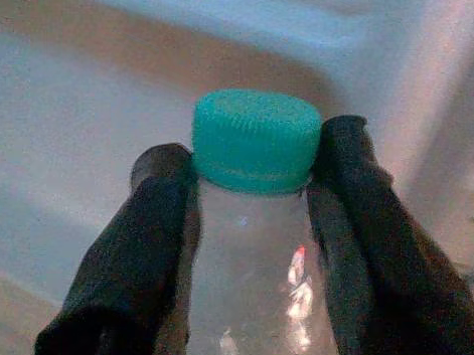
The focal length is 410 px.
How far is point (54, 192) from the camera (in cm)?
29.2
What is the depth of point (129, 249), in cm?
6.3
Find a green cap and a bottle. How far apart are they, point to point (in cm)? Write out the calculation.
Green cap: at (256, 139), depth ≈ 8.8 cm
Bottle: at (254, 333), depth ≈ 12.0 cm
Difference in the image plane ≈ 5.8 cm
Depth difference = 12.0 - 8.8 = 3.2 cm
Distance = √(difference in the image plane² + depth difference²) = √(5.8² + 3.2²) = 6.6 cm
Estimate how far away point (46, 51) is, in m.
0.231
